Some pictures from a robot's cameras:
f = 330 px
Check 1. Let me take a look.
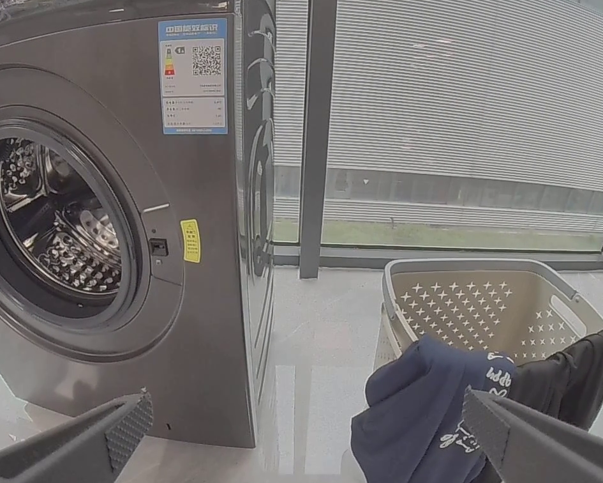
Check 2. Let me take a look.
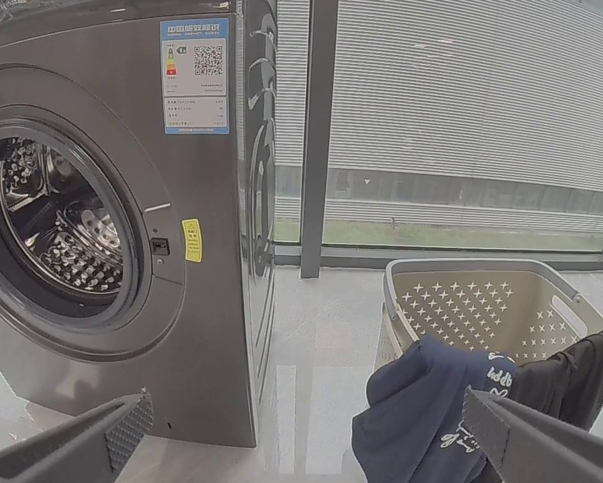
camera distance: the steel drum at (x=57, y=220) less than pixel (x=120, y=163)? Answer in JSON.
{"estimate": false}

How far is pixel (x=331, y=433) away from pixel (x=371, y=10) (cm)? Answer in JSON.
{"estimate_cm": 116.5}

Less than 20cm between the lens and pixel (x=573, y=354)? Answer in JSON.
{"estimate": false}

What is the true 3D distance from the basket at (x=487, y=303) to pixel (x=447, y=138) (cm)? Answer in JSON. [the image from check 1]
{"estimate_cm": 67.1}

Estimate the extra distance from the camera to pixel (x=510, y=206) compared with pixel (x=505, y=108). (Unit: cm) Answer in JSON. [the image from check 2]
{"estimate_cm": 18.0}

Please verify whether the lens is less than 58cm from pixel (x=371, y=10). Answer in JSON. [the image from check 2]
{"estimate": false}

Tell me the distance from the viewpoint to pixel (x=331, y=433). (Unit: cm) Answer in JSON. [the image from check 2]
{"estimate_cm": 64.6}

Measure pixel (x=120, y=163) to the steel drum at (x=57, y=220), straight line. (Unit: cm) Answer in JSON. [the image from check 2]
{"estimate_cm": 43.8}

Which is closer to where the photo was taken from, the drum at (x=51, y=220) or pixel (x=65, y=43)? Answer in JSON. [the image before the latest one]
{"estimate": "pixel (x=65, y=43)"}

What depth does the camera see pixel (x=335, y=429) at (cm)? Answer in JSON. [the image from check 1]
{"estimate_cm": 65.6}

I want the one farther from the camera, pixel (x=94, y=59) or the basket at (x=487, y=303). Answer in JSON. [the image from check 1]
{"estimate": "basket at (x=487, y=303)"}

